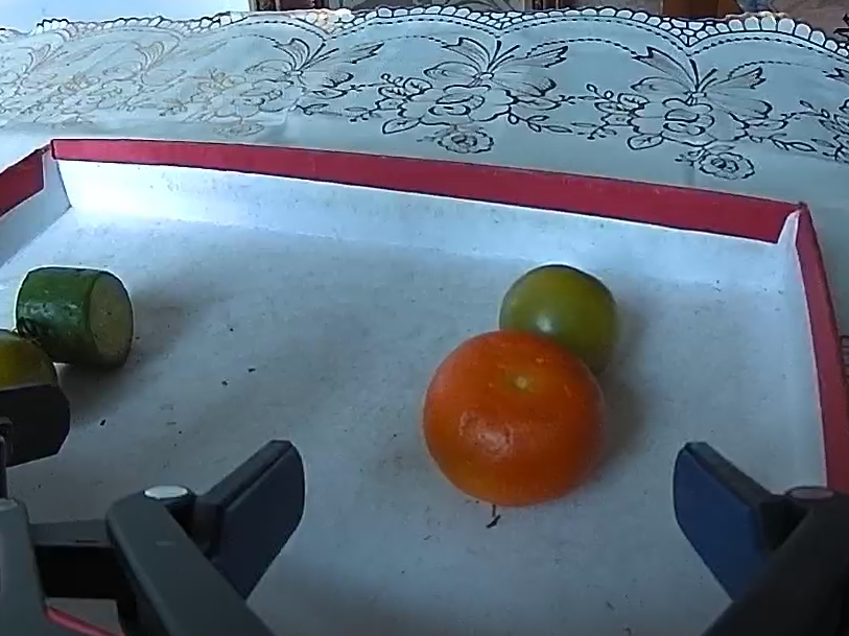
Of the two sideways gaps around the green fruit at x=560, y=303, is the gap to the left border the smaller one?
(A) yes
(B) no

(B)

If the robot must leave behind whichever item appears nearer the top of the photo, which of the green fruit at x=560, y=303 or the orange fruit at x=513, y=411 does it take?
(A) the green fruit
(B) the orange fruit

(B)

